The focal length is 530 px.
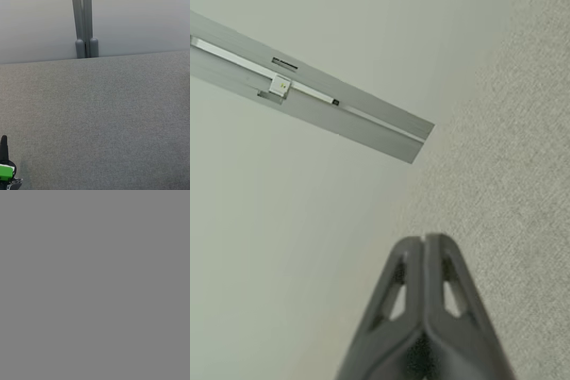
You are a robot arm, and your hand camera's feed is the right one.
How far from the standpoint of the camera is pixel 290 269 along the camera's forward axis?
935mm

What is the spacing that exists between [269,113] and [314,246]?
0.828 feet

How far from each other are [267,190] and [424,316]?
0.792 metres

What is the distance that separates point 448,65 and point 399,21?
0.094 metres

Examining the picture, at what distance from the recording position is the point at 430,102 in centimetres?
78.5

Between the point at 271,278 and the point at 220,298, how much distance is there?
4.16 inches

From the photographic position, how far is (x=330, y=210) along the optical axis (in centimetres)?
87.6

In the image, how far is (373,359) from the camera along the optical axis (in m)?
0.073

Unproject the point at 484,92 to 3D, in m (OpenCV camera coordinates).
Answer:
(0.076, -0.070, 0.375)

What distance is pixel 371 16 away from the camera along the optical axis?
71.5cm

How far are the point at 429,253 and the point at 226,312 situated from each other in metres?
0.956

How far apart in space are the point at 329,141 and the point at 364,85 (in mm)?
104

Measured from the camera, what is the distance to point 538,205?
0.253 meters

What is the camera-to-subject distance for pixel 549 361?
210mm

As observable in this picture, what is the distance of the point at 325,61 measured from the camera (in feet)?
2.440

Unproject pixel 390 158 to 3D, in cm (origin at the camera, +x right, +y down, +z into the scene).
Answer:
(1.9, -4.7, 83.2)

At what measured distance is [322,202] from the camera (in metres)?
0.866

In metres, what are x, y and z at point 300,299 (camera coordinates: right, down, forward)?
(-0.144, 0.206, 0.975)
